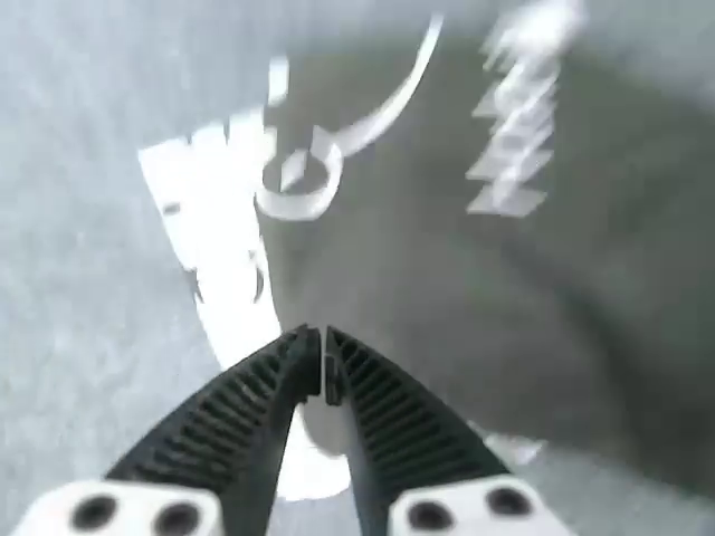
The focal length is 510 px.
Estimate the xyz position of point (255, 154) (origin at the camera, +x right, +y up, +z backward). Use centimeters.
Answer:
(-3.3, 3.8, -17.8)

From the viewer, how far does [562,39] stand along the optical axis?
0.161m

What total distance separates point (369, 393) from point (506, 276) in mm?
93

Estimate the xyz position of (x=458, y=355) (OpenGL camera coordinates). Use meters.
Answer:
(0.039, -0.034, -0.184)

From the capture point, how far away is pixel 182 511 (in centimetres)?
7.3

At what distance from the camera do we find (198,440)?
9.1 cm

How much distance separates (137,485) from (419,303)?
0.401 ft

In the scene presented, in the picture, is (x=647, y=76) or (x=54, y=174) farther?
(x=54, y=174)

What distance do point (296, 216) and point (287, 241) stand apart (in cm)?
1.0

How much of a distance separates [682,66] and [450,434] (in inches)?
6.16

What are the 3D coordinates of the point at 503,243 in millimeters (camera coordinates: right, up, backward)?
(54, 6, -180)

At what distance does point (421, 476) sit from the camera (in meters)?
0.084

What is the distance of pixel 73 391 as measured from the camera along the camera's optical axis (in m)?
0.220

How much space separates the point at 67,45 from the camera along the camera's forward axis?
18.5 cm

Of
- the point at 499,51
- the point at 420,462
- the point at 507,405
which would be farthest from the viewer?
the point at 507,405

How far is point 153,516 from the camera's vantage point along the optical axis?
0.071 m

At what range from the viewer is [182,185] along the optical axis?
0.603 ft

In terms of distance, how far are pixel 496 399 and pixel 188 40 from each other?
17.0 centimetres

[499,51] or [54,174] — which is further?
[54,174]

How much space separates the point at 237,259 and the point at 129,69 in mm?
79

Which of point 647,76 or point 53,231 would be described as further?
point 53,231

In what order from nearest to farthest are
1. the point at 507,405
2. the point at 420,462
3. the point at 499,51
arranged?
the point at 420,462, the point at 499,51, the point at 507,405

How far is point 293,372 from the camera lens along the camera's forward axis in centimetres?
11.5
